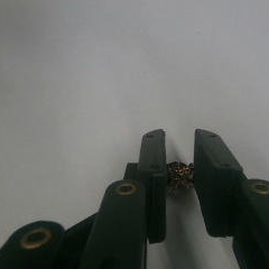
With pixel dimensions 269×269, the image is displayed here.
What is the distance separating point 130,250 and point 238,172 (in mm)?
38

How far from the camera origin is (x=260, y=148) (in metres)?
0.12

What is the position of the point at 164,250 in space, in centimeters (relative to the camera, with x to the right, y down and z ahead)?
(1.2, 4.7, 9.8)

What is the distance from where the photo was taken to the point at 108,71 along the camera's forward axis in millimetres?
145

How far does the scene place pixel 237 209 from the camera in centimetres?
6.6

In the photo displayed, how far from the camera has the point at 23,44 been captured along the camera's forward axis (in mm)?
159

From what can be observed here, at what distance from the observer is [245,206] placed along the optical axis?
59mm

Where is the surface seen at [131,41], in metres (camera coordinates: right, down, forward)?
(-0.001, -0.060, 0.157)

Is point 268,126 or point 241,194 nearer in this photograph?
point 241,194

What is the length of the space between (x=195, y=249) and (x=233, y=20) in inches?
5.89

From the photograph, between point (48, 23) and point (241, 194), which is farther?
point (48, 23)

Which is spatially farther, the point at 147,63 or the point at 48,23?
the point at 48,23

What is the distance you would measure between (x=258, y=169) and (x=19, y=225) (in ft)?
0.36

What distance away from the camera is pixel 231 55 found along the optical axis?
0.487 ft

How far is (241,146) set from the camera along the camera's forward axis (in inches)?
4.65

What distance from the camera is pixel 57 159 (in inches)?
4.70
